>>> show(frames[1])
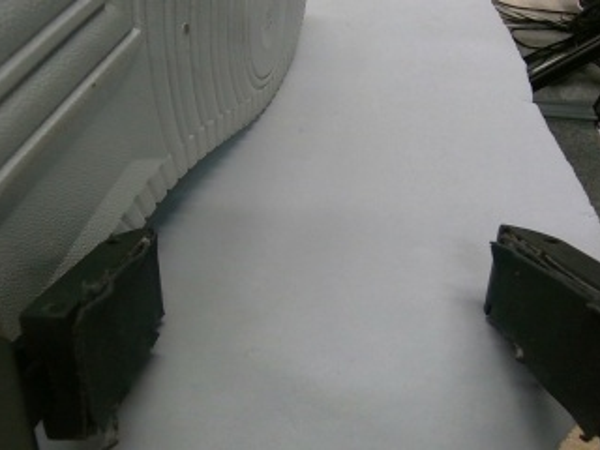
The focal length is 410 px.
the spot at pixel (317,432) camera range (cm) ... 8.7
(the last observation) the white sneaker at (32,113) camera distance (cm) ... 6.4
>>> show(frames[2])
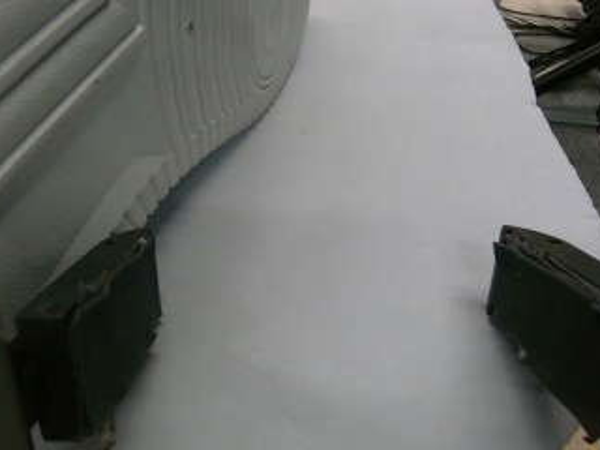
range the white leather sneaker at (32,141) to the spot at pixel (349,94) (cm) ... 12.6
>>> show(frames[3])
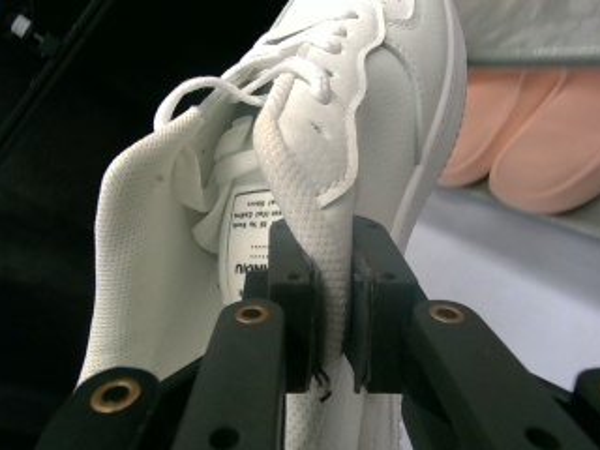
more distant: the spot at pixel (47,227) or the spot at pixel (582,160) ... spot at pixel (47,227)
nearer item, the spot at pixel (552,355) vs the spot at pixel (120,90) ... spot at pixel (552,355)
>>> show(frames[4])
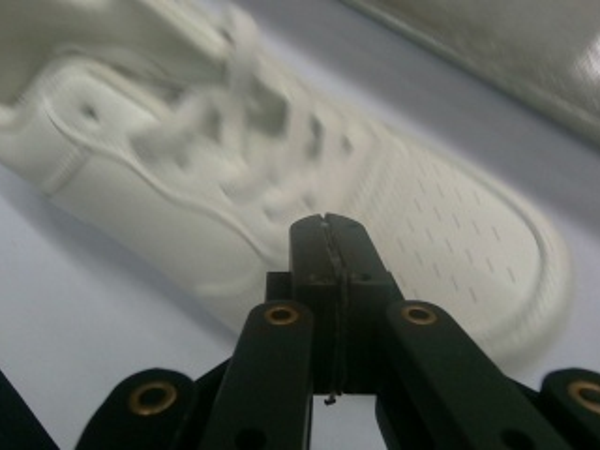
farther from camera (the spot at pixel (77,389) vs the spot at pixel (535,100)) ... spot at pixel (535,100)
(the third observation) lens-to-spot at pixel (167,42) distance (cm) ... 112.7
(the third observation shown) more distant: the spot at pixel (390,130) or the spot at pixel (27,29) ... spot at pixel (27,29)
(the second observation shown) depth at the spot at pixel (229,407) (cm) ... 8.9
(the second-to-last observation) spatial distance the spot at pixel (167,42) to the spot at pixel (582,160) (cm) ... 110.5
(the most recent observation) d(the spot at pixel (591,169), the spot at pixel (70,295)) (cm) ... 27.5
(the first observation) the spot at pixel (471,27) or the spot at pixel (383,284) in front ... spot at pixel (383,284)
